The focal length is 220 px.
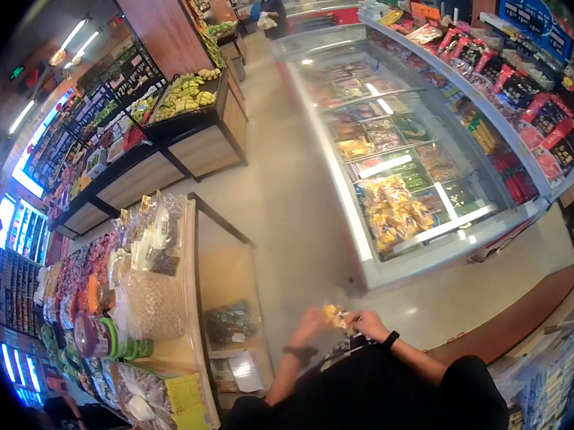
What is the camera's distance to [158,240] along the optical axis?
33.59 inches

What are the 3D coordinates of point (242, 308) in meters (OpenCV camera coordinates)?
(-0.324, 0.660, 1.451)

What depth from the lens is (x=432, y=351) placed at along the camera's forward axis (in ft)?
3.288

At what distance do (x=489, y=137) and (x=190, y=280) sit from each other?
1.477 meters

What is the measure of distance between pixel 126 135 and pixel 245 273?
1868mm

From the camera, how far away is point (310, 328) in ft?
1.763

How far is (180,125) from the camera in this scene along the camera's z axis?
5.401 ft

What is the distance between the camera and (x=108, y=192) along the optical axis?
2061mm

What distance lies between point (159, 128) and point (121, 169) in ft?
2.617

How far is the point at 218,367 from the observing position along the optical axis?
3.643 ft

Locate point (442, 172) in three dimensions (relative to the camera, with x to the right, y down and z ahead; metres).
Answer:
(0.779, -0.217, 0.895)

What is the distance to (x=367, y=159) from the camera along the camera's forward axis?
1.065 meters

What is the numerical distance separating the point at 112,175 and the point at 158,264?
1857 millimetres

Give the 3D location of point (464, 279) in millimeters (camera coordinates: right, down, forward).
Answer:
(1466, 548, 1330)

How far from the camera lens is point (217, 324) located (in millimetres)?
1336

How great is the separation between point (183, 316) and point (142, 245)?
36.5cm

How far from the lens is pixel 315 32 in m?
1.794
